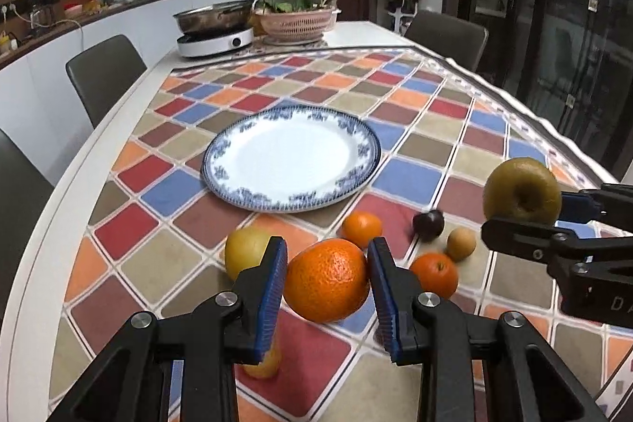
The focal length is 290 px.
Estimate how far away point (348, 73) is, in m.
0.601
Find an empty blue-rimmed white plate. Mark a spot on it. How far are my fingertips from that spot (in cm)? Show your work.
Where the fingertips would meet: at (326, 247), depth ≈ 13.1 cm
Empty blue-rimmed white plate: at (217, 172), depth ≈ 31.9 cm
Ahead = object depth − fingertip depth = 31.9 − 13.1 = 18.8 cm
Right of the fingertips ≈ -12.6 cm
Down from the fingertips ≈ -3.4 cm
Total distance = √(ahead² + right² + down²) = √(18.8² + (-12.6)² + (-3.4)²) = 22.9 cm
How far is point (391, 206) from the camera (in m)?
0.289
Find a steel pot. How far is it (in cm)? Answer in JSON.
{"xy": [216, 18], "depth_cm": 69.4}
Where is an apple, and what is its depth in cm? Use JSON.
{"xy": [522, 191], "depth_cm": 12.6}
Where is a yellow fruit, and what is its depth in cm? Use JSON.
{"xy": [245, 252], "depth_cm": 19.6}
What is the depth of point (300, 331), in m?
0.189
